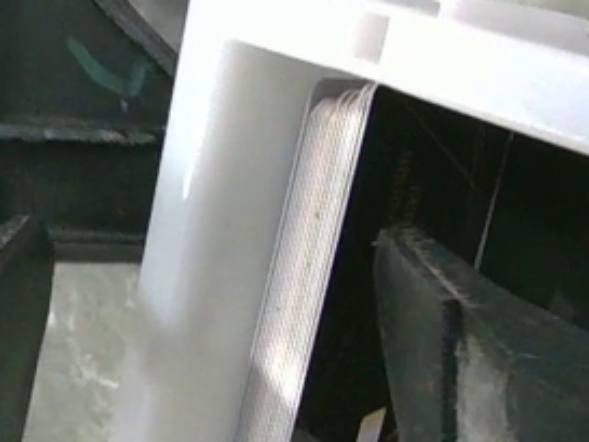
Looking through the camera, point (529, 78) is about 0.10 metres away.
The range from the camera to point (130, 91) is 0.16 metres.
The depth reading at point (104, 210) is 0.16 metres.
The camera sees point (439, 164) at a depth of 0.15 metres.
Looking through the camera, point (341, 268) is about 0.14 metres away.
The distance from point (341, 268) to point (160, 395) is 0.04 metres.
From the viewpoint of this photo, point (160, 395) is 0.15 metres away.
